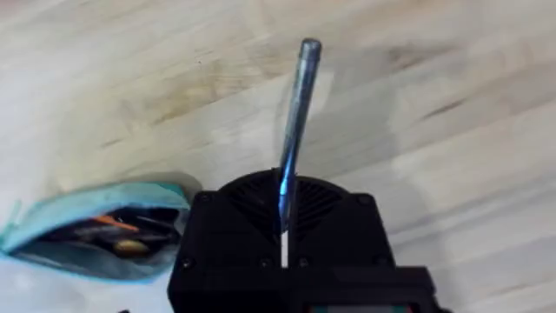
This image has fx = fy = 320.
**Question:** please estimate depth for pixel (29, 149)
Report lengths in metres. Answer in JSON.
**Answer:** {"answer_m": 0.415}

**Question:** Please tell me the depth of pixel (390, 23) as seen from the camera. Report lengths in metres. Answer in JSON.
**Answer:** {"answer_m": 0.355}

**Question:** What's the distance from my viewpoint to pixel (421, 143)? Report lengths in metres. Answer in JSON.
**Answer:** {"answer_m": 0.367}

